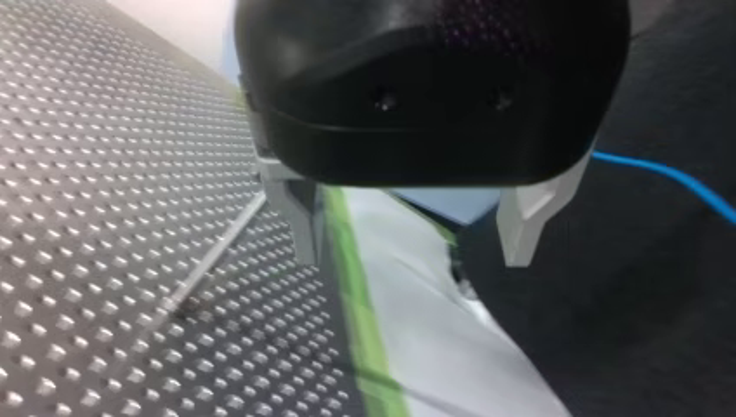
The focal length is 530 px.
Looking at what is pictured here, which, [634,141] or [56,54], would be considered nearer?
[56,54]

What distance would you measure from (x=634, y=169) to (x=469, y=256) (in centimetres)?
28.0

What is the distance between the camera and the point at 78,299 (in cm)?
28.4

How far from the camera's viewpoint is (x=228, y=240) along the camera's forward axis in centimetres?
30.8

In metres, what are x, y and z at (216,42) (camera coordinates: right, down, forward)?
(-0.265, -0.307, 0.890)

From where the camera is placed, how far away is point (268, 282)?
0.418 metres

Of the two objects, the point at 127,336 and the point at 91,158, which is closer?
the point at 127,336

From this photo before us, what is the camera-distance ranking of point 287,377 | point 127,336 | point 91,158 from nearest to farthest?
1. point 127,336
2. point 287,377
3. point 91,158

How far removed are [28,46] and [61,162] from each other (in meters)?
0.152

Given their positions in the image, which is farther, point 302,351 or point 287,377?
point 302,351

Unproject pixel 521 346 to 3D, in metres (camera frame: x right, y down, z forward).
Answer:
(0.218, 0.180, 0.781)

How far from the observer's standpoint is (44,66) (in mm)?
428

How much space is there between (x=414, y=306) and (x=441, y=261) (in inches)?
9.62

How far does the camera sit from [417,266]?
2.346ft

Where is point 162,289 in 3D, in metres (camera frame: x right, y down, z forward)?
(-0.133, 0.040, 0.332)

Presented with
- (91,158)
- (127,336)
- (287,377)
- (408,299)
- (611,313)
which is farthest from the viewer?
(611,313)

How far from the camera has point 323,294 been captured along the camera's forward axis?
465mm

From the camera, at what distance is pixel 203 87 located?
2.076 ft

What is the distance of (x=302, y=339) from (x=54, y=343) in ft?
0.571

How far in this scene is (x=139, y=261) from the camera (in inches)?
13.25

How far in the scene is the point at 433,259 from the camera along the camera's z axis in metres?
0.798

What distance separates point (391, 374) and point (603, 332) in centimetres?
40.9

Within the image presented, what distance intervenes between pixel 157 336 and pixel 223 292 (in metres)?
0.074
